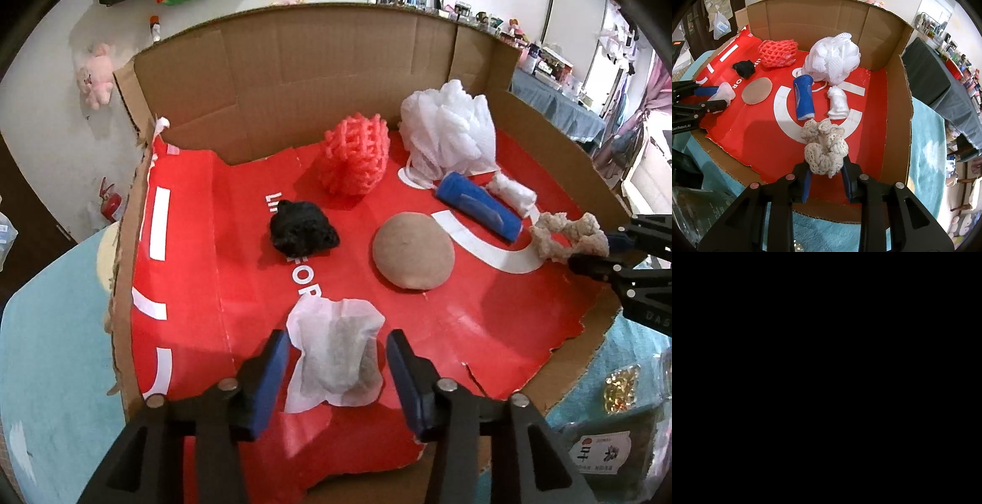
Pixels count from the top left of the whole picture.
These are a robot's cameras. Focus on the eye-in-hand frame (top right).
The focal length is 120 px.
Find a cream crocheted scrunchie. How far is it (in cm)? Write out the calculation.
Position in the image: (825, 149)
Edges: (804, 151), (847, 144)
Size in pixels = sqrt((847 - 804)^2 + (151 - 144)^2) = 44 px
Real size: about 3.8 cm
Depth = focal length * real size / size in pixels = 120 * 3.8 / 44 = 10.4 cm
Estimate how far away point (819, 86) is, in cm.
19.1
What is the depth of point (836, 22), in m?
0.159
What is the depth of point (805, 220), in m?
0.108
